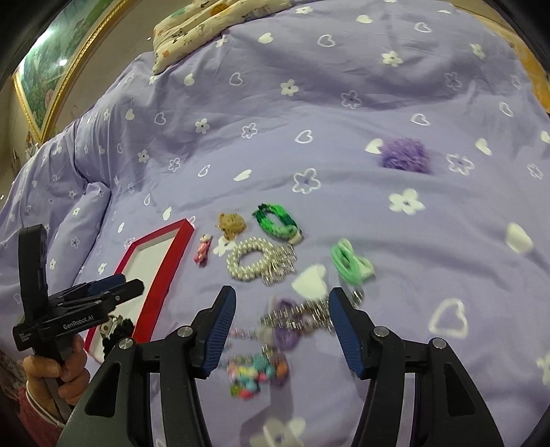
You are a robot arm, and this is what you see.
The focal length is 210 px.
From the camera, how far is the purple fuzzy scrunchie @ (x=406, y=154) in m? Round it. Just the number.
0.23

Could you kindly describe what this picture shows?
Several small, colourful soft items and cord-like pieces lie scattered on a patterned bedspread, with black gripper fingers at the bottom and a hand holding a black device at the left.

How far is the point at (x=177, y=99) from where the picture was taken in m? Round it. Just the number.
0.45

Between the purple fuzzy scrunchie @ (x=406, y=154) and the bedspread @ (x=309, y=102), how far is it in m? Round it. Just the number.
0.28

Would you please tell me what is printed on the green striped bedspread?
It's lavender, not green striped, with flowers and hearts.

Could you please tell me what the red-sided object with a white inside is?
It looks like a shallow open box or tray.

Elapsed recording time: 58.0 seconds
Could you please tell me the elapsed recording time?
58.0 seconds

